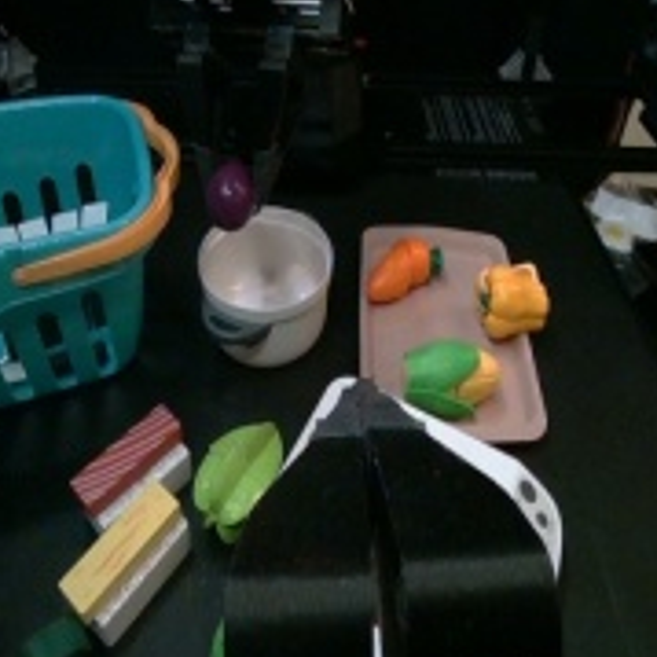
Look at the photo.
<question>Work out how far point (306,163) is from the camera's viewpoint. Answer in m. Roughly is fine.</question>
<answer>Approximately 0.76 m.</answer>
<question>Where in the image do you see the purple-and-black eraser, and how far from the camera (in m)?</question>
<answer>This photo doesn't show any purple-and-black eraser.</answer>
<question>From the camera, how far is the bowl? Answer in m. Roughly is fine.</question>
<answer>I'd say 0.59 m.</answer>
